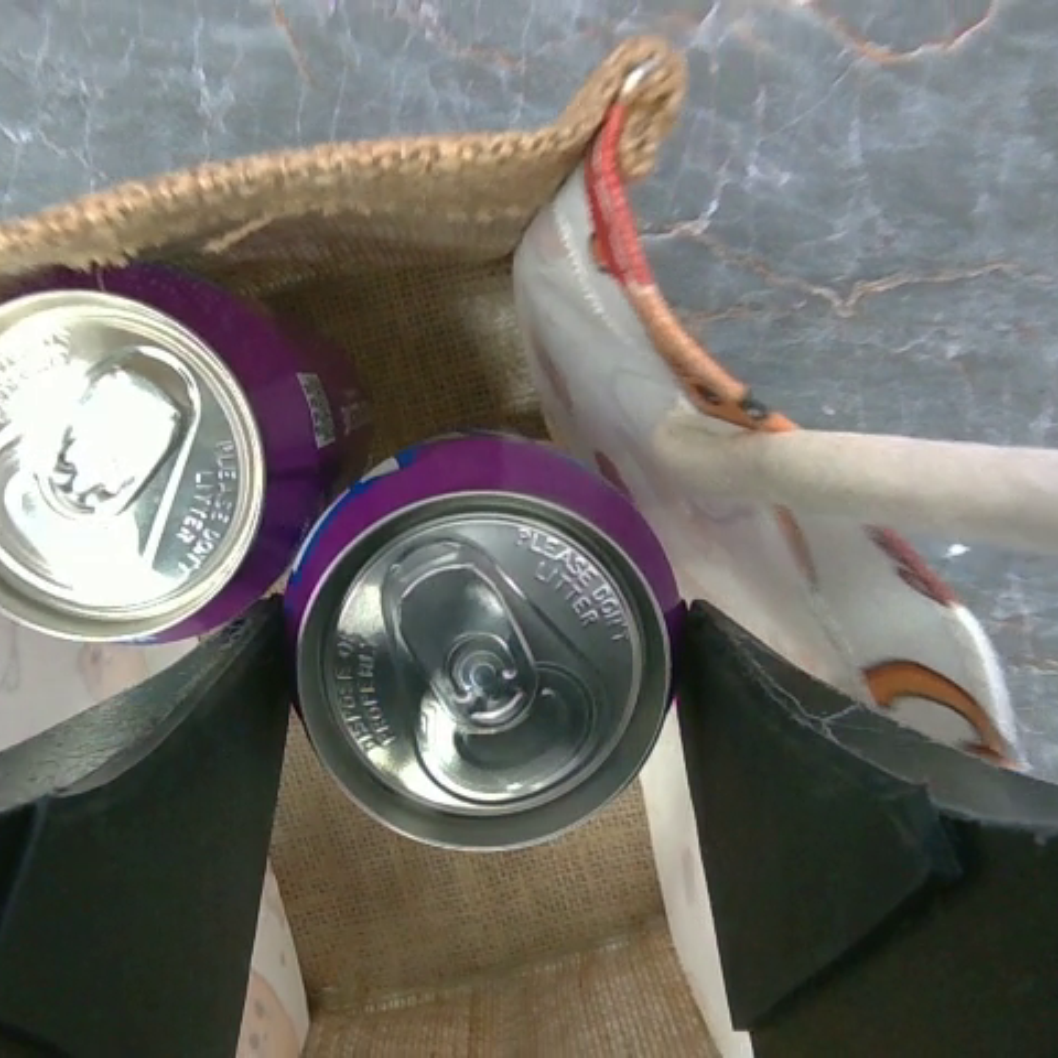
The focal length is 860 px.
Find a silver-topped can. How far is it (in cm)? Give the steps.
Position in the image: (483, 607)
Edge pixels: (357, 483), (609, 798)
Apparent span = √((609 - 357)² + (798 - 483)²) = 403 px
Physical span ≈ 6.0 cm
Distance from the camera = focal length × physical span / apparent span = 860 × 6.0 / 403 = 12.8 cm
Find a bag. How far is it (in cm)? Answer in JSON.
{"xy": [571, 946], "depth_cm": 27.1}
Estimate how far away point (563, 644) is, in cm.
12.4
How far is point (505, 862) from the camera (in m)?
0.265
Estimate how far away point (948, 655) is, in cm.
11.3
